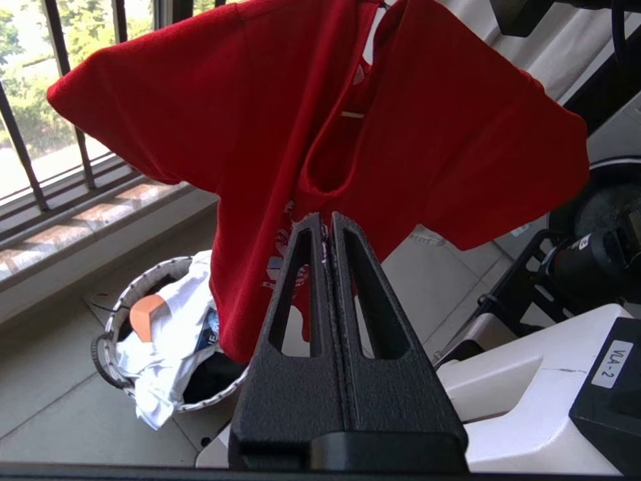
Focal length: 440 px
<question>Check which of the surface at (141, 252) and the surface at (23, 235) is farther from the camera.</question>
<answer>the surface at (141, 252)</answer>
<question>Check which of the surface at (177, 358) and the surface at (137, 429) is farther from the camera.</question>
<answer>the surface at (137, 429)</answer>
<question>Check which of the surface at (83, 303) and the surface at (50, 433) is farther from the camera.</question>
<answer>the surface at (83, 303)</answer>
<question>Depth to the surface at (157, 453), please.</question>
<answer>~4.0 feet</answer>
<question>How far is the surface at (50, 433) to the surface at (137, 429)?</question>
<answer>~0.8 feet</answer>
